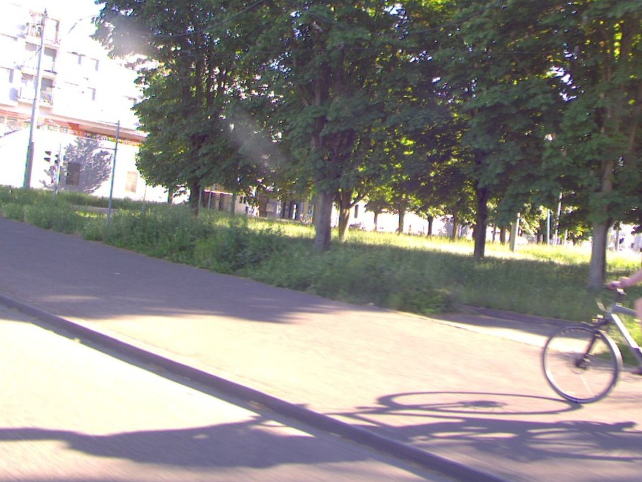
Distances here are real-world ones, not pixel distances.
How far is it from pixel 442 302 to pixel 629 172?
28.0 feet

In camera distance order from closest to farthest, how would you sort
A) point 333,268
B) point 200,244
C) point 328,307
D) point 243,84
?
1. point 328,307
2. point 333,268
3. point 200,244
4. point 243,84

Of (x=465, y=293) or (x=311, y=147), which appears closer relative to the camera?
(x=465, y=293)

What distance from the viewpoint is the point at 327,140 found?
19507 mm

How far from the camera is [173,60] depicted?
2449cm

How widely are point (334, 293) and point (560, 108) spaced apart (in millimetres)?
10685

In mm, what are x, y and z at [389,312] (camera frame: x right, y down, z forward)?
(1070, 1047, 8933)

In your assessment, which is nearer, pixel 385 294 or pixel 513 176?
pixel 385 294

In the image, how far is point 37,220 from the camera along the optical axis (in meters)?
18.1

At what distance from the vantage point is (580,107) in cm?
1399

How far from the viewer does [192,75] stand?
2310 cm

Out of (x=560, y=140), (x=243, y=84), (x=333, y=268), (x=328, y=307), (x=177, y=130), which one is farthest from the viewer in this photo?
(x=243, y=84)

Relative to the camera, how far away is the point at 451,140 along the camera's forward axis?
76.0 ft

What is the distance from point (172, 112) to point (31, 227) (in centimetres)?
735

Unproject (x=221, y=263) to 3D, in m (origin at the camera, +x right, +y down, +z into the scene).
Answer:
(-1.91, 0.41, 11.74)

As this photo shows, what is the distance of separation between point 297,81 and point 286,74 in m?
0.48

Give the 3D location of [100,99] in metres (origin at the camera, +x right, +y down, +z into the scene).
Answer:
(-21.94, -13.64, 60.93)

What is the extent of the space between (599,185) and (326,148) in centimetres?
866

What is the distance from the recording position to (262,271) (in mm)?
11423

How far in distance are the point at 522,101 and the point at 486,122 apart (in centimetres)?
118

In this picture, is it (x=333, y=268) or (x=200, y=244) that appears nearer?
(x=333, y=268)

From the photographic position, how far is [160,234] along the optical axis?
45.5ft

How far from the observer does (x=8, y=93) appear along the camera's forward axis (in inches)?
2200
